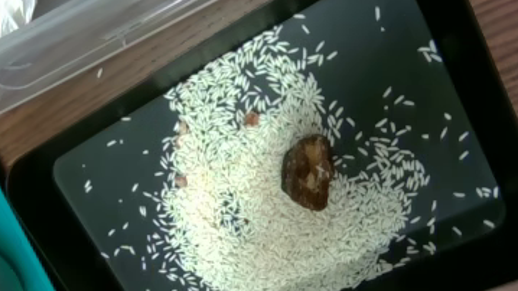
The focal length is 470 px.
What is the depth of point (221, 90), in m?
0.28
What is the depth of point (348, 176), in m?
0.28
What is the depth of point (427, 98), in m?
0.26
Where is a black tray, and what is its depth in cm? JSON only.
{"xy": [71, 215], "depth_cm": 33.2}
